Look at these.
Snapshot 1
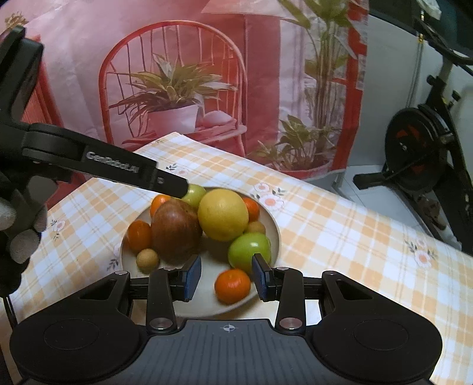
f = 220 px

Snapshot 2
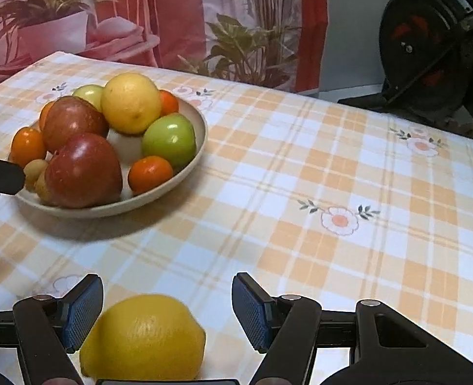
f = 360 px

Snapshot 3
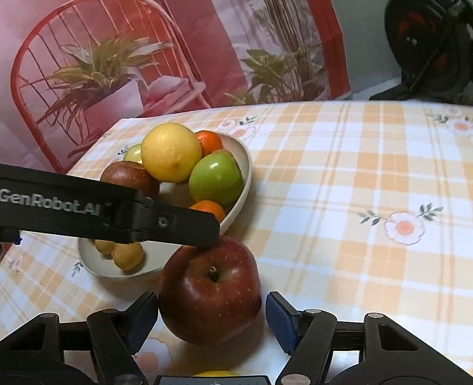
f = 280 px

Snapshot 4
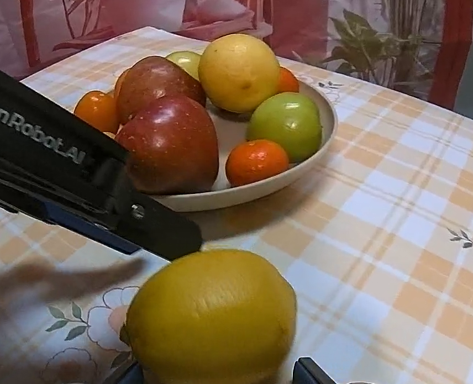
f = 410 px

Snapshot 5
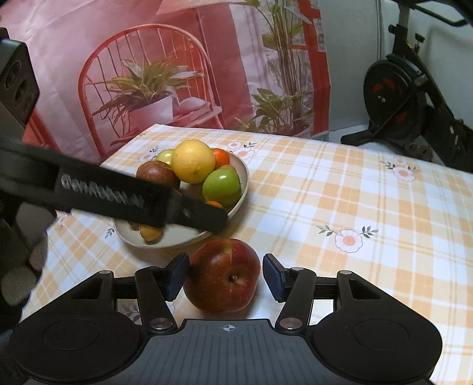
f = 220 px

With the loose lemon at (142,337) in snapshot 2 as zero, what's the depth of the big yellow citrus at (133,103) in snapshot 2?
0.15 m.
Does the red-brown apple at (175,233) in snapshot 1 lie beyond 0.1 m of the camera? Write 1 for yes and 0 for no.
1
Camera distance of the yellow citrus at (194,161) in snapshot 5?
0.26 m.
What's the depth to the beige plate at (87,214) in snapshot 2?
0.25 m.
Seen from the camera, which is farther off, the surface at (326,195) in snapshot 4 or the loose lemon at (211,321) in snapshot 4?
The surface at (326,195) in snapshot 4.
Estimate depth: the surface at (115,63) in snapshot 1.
0.42 m.
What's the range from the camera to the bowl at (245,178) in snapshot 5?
0.28 m.
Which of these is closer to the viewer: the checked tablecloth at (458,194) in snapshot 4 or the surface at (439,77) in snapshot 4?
The checked tablecloth at (458,194) in snapshot 4.
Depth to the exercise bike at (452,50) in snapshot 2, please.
0.98 m.
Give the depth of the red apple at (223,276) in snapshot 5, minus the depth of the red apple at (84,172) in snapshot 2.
-0.11 m.
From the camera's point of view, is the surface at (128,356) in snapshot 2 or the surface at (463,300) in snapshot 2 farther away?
The surface at (463,300) in snapshot 2.
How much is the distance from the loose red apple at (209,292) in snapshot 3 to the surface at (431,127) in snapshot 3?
0.28 m.
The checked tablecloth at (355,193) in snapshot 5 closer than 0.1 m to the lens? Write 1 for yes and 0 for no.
0
